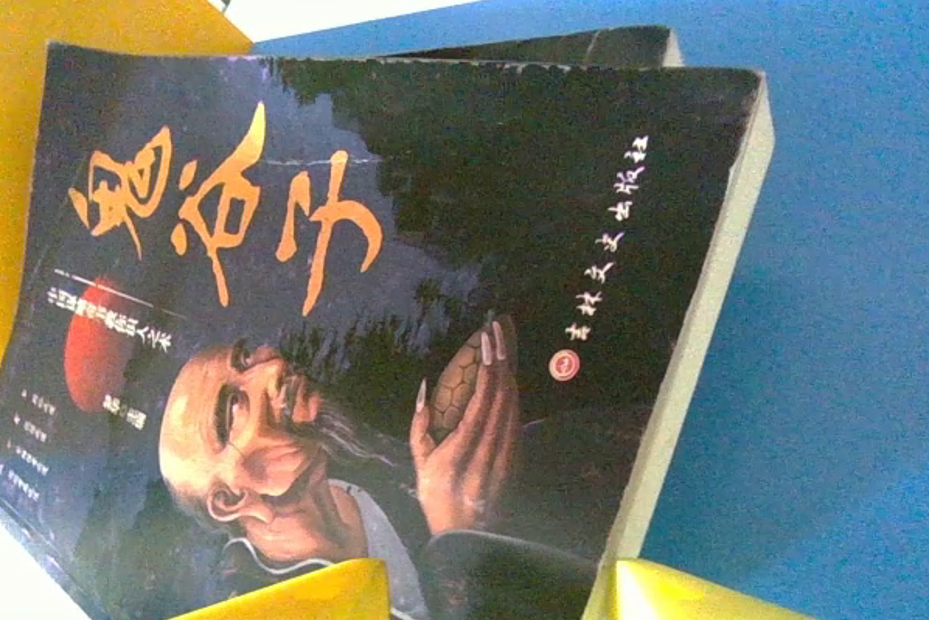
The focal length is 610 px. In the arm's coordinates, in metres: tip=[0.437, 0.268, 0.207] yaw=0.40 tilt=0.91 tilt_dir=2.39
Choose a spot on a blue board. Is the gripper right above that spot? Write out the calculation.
Blue board: pixel (881, 308)
Where the gripper would land: (512, 589)
Gap right in the picture ≈ 0.063 m
Gap up in the picture ≈ 0.052 m
Picture right, in the arm's axes = (cos(yaw), sin(yaw)) = (cos(0.40), sin(0.40)) = (0.921, 0.389)
Picture up, in the arm's axes = (-sin(yaw), cos(yaw)) = (-0.389, 0.921)
Move = gap right · picture right + gap up · picture up = 0.063 · (0.921, 0.389) + 0.052 · (-0.389, 0.921) = (0.038, 0.072) m
Goal = tip + move = (0.437, 0.268) + (0.038, 0.072) = (0.475, 0.340) m
Distance to move = √(0.038² + 0.072²) = 0.081 m
Lined up (within 0.02 m)? 0.081 ≥ 0.02, so no
